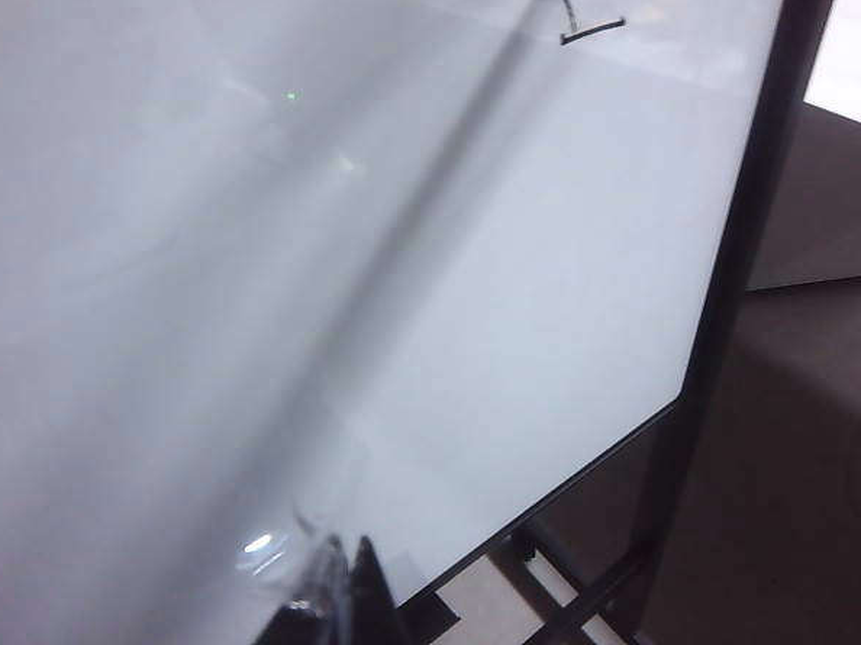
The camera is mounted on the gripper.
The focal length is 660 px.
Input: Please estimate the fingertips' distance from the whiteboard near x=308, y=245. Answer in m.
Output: 0.204 metres
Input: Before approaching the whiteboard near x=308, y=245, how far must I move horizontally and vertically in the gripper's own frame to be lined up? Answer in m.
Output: left 0.037 metres and down 0.039 metres
